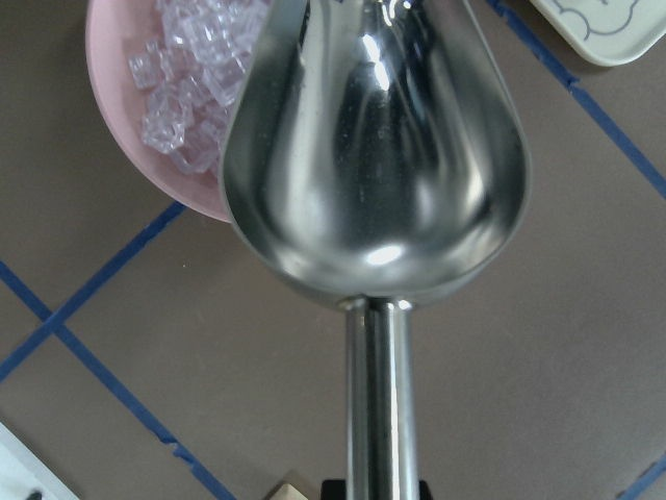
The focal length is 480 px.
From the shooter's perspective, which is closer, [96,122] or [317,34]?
[317,34]

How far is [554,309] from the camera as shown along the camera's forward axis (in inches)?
14.18

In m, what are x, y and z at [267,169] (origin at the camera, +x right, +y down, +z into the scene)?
(-0.017, -0.021, 0.125)

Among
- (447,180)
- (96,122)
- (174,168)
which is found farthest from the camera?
(96,122)

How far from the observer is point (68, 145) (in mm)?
347

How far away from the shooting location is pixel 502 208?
13.3 cm

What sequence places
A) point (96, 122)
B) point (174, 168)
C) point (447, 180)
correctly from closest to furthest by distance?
point (447, 180), point (174, 168), point (96, 122)

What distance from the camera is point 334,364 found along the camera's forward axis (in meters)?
0.358

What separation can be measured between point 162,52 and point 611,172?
1.050 ft

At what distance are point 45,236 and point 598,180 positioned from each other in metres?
0.408

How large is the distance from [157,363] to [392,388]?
29.4cm

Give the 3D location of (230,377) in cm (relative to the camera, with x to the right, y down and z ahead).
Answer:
(-7.7, 9.6, 35.7)

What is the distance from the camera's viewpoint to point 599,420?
365 mm

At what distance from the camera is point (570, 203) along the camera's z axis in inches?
14.03

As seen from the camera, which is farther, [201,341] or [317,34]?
[201,341]

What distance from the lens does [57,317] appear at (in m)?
0.352

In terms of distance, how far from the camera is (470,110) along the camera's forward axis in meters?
0.135

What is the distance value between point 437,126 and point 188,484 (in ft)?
1.114

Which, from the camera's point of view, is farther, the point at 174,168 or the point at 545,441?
the point at 545,441

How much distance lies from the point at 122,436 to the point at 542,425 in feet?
1.035

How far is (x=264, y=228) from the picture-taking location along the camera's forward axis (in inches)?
4.81

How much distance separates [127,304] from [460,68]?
30.0cm

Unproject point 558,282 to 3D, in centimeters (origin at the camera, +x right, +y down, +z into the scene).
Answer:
(16.7, 2.6, 35.9)
